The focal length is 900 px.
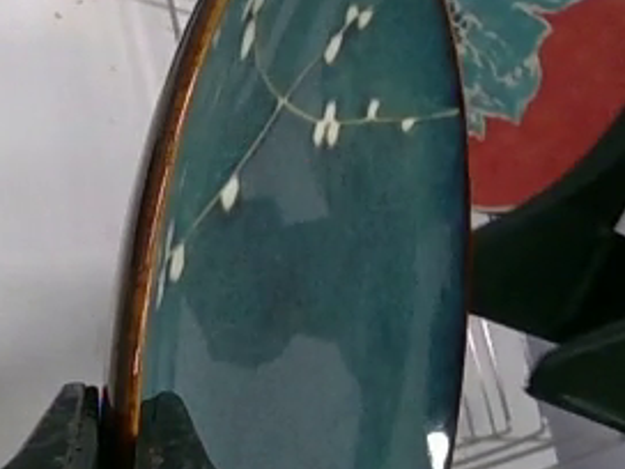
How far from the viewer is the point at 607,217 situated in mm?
363

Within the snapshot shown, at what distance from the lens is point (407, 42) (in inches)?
9.78

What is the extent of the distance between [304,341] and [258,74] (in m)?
0.069

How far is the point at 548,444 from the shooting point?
0.774 m

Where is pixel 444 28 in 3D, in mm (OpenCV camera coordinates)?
(35, -56, 261)

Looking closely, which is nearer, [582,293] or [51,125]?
[582,293]

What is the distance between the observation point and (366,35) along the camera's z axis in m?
0.231

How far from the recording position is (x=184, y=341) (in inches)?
6.71

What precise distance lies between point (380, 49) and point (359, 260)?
0.181ft

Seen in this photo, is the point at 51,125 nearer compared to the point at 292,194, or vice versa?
the point at 292,194

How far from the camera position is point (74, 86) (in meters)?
0.464

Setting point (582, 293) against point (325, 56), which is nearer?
point (325, 56)

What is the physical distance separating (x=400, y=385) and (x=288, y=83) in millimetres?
110

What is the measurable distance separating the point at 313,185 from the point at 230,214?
4.1cm

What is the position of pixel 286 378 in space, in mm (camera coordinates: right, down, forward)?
(-7, 34, 213)

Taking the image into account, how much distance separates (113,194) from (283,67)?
280 millimetres

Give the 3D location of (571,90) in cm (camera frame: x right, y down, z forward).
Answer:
(16.0, -9.0, 61.0)

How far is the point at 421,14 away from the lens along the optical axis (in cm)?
24.9

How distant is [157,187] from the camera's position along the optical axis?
0.406ft

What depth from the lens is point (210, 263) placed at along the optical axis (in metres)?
0.179

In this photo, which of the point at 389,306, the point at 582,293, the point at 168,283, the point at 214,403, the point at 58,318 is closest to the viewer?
the point at 168,283

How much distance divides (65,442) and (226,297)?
0.264 feet

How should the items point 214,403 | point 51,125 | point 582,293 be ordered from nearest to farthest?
point 214,403 → point 582,293 → point 51,125
